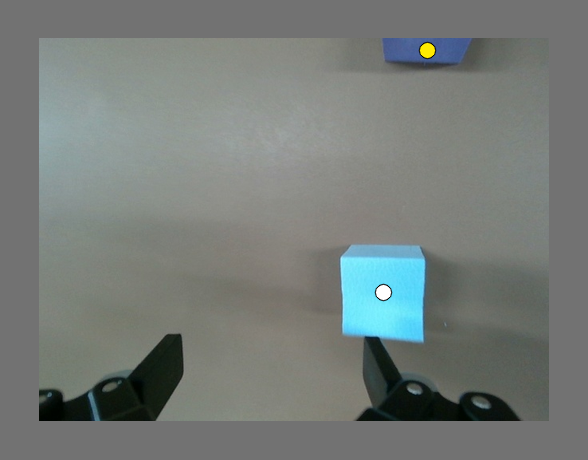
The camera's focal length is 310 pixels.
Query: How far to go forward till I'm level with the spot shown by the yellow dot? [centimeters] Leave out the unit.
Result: 8.4
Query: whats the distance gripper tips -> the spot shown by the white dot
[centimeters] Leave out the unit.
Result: 9.3
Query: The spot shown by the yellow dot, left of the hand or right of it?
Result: right
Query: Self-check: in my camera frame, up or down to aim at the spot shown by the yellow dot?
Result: up
